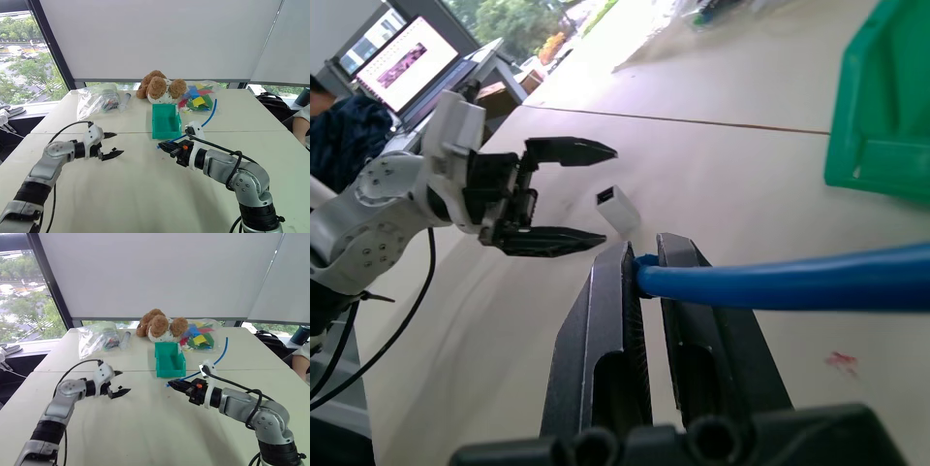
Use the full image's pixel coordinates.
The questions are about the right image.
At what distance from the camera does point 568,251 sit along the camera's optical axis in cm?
29.7

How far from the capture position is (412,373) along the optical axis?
14.11 inches

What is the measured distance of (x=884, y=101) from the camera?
0.654 feet

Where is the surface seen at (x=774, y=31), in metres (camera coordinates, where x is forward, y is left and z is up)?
(0.377, -0.159, 0.200)

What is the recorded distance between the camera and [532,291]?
335mm

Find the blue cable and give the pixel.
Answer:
(793,281)

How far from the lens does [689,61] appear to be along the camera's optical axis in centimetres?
43.8

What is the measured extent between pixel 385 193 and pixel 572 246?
0.507 feet

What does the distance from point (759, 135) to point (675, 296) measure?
0.839ft

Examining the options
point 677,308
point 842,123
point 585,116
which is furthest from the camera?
point 585,116

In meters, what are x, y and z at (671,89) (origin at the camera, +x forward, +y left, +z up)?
(0.419, -0.063, 0.157)

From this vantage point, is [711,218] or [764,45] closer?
[711,218]

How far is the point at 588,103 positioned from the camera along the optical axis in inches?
21.21

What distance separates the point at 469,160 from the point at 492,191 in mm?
27

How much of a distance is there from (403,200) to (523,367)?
16.2 centimetres

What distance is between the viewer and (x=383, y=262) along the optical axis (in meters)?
0.32

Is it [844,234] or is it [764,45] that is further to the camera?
[764,45]

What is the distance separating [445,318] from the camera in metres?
0.38
